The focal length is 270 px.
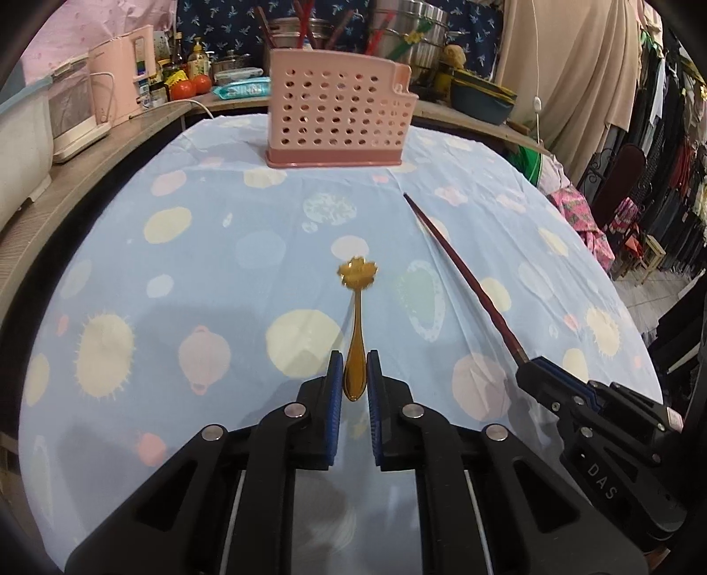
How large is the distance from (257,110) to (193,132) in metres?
0.234

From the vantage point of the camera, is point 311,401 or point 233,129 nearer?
point 311,401

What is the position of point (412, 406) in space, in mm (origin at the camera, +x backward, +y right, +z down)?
(-81, 19, 39)

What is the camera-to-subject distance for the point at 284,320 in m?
0.167

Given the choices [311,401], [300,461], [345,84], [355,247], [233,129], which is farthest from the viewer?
[233,129]

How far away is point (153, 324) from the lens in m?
0.145

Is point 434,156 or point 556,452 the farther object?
point 434,156

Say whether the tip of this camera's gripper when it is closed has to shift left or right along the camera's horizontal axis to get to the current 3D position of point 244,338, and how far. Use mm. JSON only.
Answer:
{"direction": "left", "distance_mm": 66}

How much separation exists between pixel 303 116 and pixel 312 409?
0.293 meters

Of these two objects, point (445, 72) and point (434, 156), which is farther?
point (445, 72)

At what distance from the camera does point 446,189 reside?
313mm

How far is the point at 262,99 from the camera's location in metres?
0.522

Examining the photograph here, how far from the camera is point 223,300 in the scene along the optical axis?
16.8cm

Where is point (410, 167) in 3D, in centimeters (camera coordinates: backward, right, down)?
(-34.1, 7.7, -16.2)

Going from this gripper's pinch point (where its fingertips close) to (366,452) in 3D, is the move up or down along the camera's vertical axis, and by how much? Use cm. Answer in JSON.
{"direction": "down", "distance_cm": 5.0}

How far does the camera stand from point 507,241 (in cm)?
26.1

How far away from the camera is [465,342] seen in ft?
0.569

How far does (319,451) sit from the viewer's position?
0.065m

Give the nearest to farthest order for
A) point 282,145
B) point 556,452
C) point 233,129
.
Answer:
1. point 556,452
2. point 282,145
3. point 233,129

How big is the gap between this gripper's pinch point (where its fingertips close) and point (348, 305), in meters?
0.055

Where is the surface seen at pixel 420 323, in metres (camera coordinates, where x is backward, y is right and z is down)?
(-0.179, 0.044, 0.025)

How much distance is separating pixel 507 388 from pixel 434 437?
121 millimetres

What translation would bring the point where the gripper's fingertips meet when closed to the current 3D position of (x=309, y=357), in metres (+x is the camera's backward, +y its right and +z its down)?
(-0.022, -0.026, 0.006)

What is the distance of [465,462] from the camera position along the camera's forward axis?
62mm

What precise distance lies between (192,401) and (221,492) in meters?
0.092

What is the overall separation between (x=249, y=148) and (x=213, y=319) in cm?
27.3

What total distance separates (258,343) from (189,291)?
0.069 meters
